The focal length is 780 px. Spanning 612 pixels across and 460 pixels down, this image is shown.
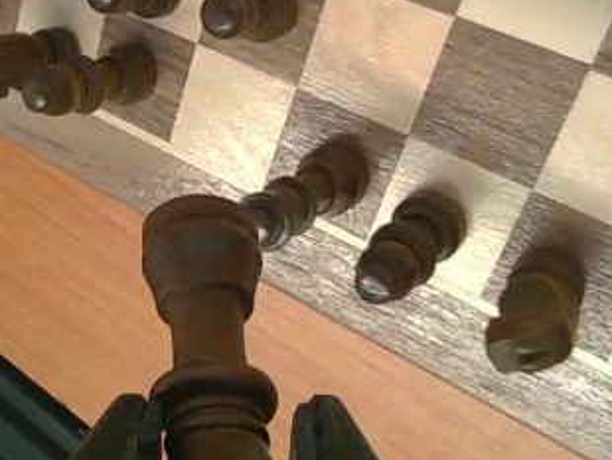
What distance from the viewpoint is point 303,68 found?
0.19 metres

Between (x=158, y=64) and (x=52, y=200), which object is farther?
(x=52, y=200)

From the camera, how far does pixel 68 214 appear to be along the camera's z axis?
0.883ft

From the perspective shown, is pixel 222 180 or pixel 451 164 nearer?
pixel 451 164

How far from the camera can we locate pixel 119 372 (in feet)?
0.92

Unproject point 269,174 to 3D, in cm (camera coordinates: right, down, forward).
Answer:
(-1.0, -1.5, 20.5)

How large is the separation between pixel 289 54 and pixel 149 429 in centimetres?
13.3

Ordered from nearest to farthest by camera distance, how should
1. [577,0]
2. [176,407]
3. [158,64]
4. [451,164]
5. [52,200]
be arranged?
[176,407] → [577,0] → [451,164] → [158,64] → [52,200]

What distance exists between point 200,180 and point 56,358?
0.12m

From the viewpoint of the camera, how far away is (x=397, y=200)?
0.635 feet

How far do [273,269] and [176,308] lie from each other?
0.380 ft

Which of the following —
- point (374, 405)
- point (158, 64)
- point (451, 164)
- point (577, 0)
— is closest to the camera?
point (577, 0)

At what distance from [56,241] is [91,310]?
0.03 meters

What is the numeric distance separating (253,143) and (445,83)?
0.05 m

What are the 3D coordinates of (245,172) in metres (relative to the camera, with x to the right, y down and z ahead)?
(-0.016, -0.016, 0.208)

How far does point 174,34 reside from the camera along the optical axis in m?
0.20

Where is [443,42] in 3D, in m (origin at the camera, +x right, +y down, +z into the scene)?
(0.031, -0.043, 0.178)

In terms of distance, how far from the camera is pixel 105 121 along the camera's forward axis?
0.22 metres

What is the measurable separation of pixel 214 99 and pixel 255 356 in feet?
0.30

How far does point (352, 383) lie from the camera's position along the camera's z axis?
0.799ft

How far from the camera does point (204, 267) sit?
0.10 metres

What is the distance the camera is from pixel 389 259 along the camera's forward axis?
0.523 ft

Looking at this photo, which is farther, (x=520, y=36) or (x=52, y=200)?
(x=52, y=200)
